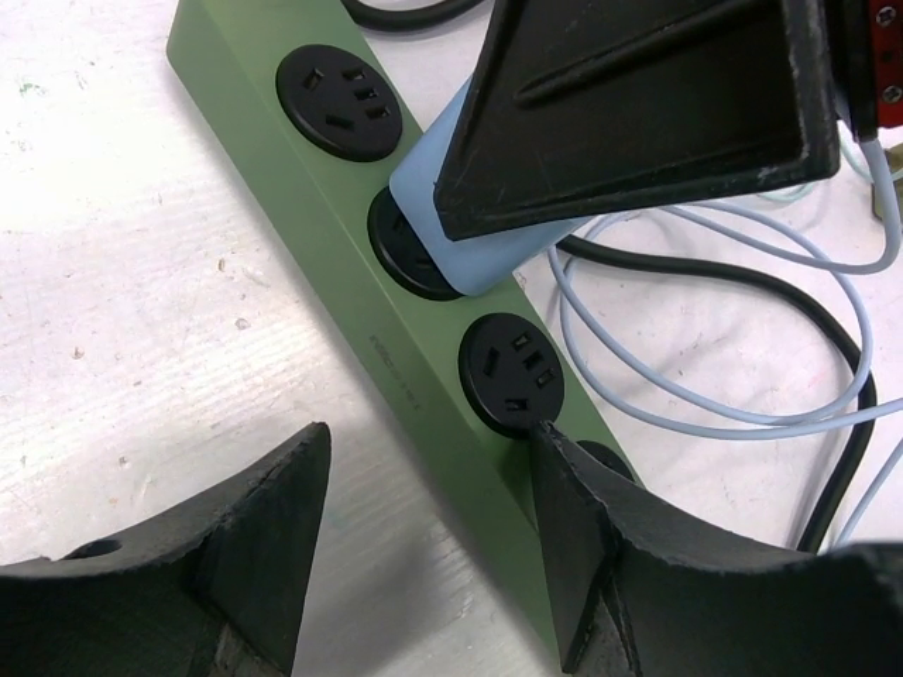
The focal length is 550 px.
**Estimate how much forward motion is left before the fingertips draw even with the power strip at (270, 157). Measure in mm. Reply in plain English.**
Still 58 mm.

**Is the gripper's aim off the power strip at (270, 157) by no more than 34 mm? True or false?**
false

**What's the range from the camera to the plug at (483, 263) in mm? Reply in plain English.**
Somewhere near 137 mm.

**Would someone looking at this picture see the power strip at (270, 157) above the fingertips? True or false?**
True.

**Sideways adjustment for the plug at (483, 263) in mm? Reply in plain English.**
14 mm to the right to line up with the plug at (483, 263).

